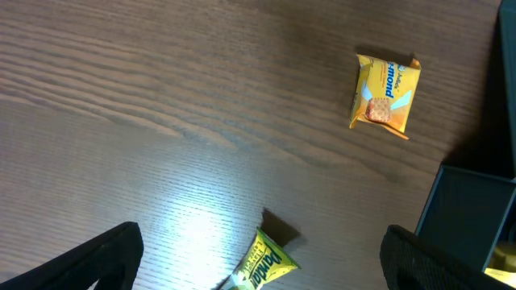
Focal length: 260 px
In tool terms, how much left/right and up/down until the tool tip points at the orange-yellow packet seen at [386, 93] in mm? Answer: Approximately 117 mm right and 10 mm up.
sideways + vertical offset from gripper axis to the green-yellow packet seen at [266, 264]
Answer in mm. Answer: The gripper should go 7 mm right and 140 mm down.
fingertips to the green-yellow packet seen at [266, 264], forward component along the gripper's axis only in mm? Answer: I'd say 103 mm.
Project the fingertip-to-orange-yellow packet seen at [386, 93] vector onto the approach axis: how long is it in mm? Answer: Still 167 mm.
